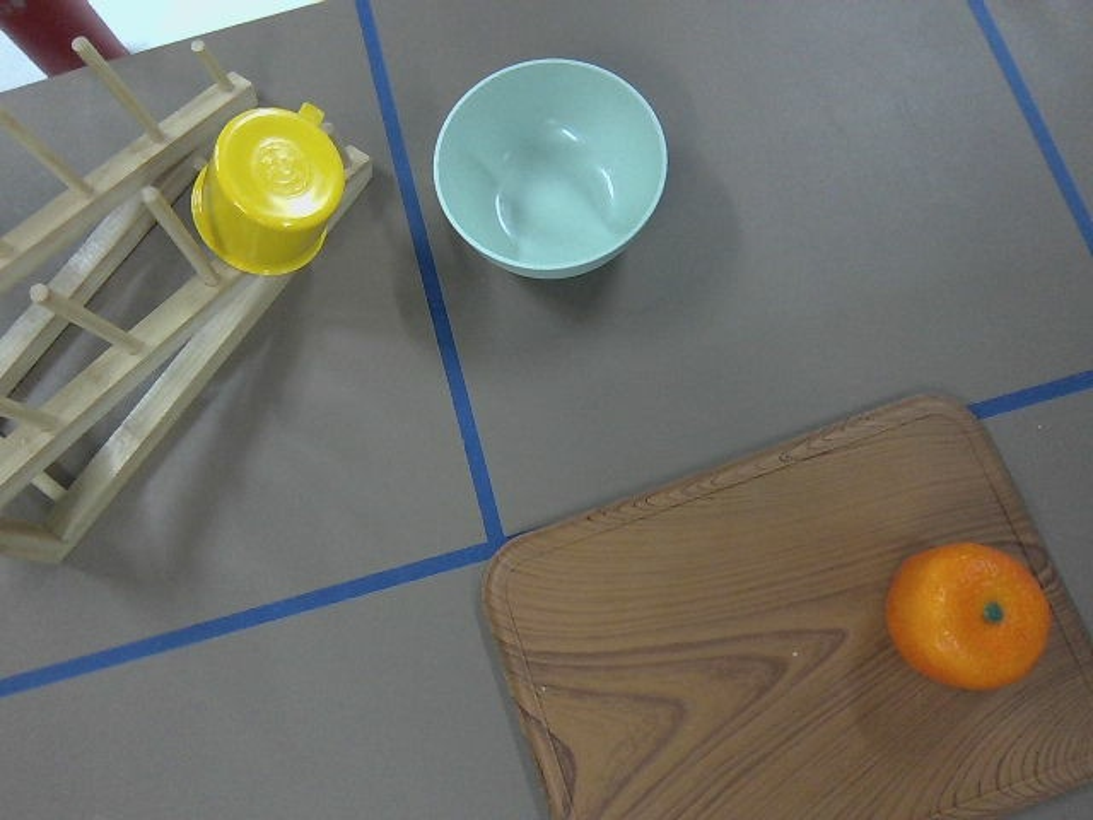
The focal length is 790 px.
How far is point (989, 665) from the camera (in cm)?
37.5
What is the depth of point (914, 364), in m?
0.473
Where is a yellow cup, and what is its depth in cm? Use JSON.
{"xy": [267, 192], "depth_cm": 40.7}
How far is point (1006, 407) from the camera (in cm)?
46.2
